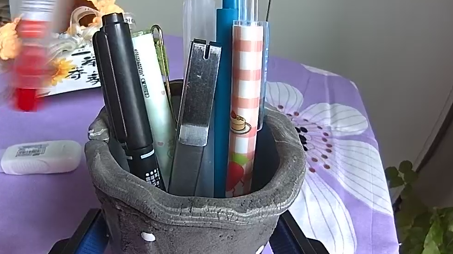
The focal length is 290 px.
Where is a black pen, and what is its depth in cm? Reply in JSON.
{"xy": [113, 51], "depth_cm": 8.3}
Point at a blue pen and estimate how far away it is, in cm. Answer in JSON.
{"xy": [226, 14], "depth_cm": 8.9}
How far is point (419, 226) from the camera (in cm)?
36.0
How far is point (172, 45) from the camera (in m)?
0.42
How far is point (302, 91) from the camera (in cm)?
33.9
